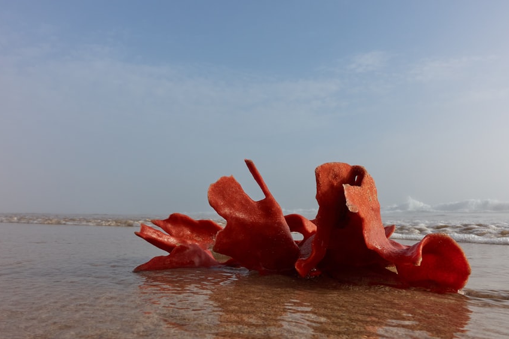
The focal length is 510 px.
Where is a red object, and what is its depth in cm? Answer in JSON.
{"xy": [320, 242], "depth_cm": 42.5}
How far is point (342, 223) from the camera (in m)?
0.42
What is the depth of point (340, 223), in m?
0.42
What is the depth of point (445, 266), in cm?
42.5
